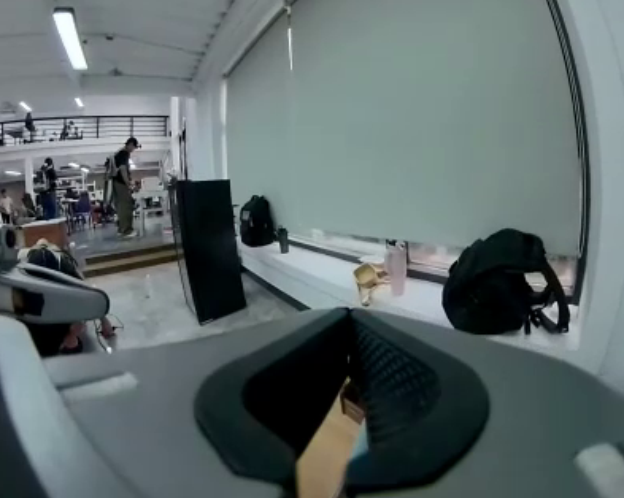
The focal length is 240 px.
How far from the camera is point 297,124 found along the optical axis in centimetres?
164.6

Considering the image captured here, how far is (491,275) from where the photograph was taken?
636 mm

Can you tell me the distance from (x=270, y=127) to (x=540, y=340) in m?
2.28

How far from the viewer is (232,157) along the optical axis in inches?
112.52

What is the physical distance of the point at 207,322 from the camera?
1.80m

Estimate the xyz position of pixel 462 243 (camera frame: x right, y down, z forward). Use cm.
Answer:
(64.8, -0.2, 92.4)

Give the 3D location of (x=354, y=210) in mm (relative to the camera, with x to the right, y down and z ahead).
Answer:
(253, -228, 1396)

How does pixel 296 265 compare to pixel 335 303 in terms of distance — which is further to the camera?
pixel 296 265

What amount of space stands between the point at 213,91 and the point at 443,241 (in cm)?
333.8

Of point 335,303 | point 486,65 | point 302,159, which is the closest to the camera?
point 486,65

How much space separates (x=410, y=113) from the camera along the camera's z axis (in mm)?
933

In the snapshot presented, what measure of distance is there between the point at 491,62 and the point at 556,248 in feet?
2.52

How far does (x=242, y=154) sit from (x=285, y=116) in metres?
1.01

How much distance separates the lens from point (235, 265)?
1.88 meters

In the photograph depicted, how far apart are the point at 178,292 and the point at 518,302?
267.5 centimetres

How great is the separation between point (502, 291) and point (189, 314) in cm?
210.6

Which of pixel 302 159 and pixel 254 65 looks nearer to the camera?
pixel 302 159

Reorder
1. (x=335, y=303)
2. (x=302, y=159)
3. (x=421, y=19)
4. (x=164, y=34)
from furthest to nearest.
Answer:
(x=164, y=34) > (x=302, y=159) > (x=335, y=303) > (x=421, y=19)

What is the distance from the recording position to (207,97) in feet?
9.55

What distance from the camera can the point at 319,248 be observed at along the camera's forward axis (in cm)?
194.3

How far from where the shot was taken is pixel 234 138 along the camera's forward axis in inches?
106.68

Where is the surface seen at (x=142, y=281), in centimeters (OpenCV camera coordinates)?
(-201.9, 45.3, 269.3)

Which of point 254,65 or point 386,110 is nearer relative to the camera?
point 386,110
